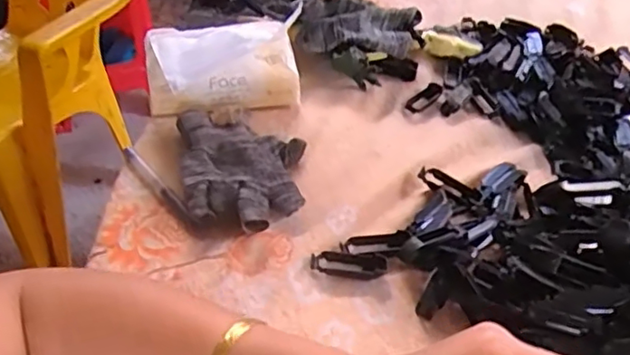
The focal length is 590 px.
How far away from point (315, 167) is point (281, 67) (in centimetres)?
10.3

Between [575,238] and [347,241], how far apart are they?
16.7 centimetres

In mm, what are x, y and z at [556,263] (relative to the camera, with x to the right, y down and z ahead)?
(169, 60, 410)

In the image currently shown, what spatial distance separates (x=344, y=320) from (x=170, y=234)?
146mm

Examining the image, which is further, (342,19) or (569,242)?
(342,19)

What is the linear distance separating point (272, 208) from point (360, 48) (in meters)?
0.213

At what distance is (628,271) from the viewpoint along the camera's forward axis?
0.404m

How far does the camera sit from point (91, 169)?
1435mm

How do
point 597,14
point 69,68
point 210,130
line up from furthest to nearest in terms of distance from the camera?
point 69,68 → point 597,14 → point 210,130

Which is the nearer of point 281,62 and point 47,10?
point 281,62

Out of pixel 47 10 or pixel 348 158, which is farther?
pixel 47 10

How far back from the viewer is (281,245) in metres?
0.447

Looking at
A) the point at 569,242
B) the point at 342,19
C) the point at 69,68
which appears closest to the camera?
the point at 569,242

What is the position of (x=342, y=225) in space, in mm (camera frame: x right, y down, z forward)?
(22, 37, 460)

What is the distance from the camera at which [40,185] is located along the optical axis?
108.8 cm

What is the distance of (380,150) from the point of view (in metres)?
0.535

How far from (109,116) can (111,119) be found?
24mm

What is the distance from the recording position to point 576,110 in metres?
0.552

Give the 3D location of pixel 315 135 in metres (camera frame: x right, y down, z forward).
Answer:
(0.000, -0.039, 0.542)

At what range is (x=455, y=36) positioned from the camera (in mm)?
654

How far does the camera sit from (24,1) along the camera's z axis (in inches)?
46.28

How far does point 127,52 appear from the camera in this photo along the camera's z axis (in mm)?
1772

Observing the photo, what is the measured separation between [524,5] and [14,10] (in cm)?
98.8
